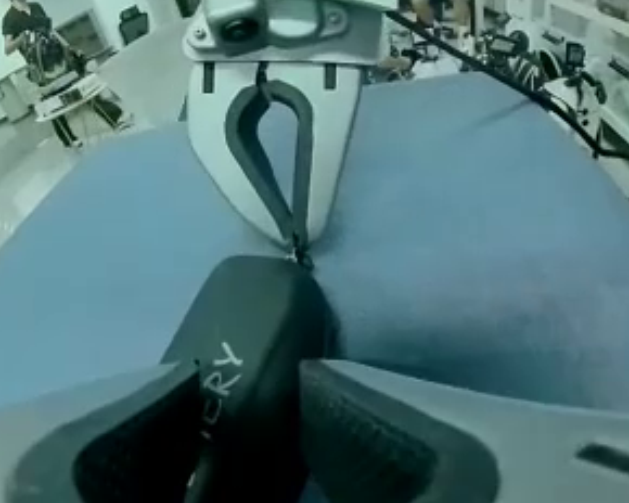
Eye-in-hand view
<question>From the viewpoint of this shot, is the case at (248, 380) under 6.8 cm away?</question>
<answer>No</answer>
<question>Estimate the camera's range to point (55, 174). Answer in a sentence.</question>
<answer>Point (55, 174) sits 244.4 cm from the camera.</answer>
<question>Is point (126, 74) further away from the camera than point (441, 94)?</question>
<answer>Yes</answer>
<question>What distance separates point (332, 70) from the camera? Answer in a sentence.</question>
<answer>Point (332, 70) sits 14.9 cm from the camera.</answer>
<question>Tell me if point (482, 367) is beyond 13 cm from the camera.</question>
<answer>Yes</answer>
<question>From the camera's point of view, is point (235, 315) or point (369, 269) farther away? Answer in a sentence.</question>
<answer>In this photo, of point (369, 269) and point (235, 315), the more distant one is point (369, 269).</answer>
<question>Next, the distance between point (482, 367) and the case at (248, 380). Answer in a sentence.</question>
<answer>As the crow flies, point (482, 367) to the case at (248, 380) is 11.8 cm.</answer>
